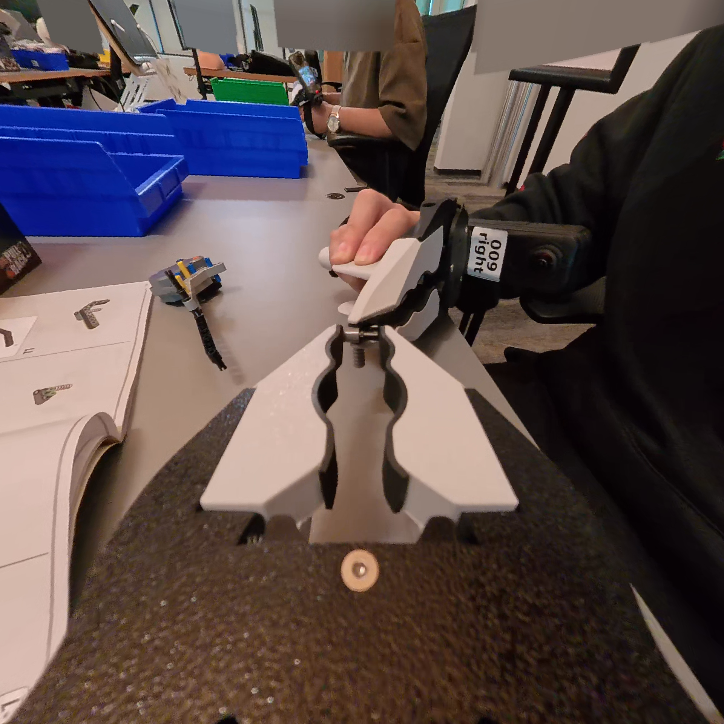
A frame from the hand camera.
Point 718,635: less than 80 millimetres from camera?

No.

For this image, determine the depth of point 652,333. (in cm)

23.3 centimetres.

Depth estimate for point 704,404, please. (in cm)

20.2 centimetres.

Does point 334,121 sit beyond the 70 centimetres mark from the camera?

Yes.

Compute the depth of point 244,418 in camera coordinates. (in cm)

8.5 centimetres.

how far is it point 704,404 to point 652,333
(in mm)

59 millimetres.

